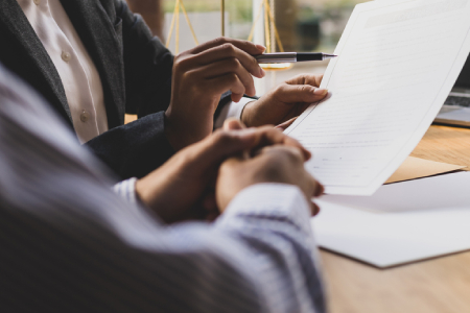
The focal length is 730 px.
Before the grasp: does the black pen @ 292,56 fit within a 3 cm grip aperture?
yes

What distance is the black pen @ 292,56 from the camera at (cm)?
It's roughly 88.2 cm from the lens.

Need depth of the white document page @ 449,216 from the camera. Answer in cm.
60.8 cm.

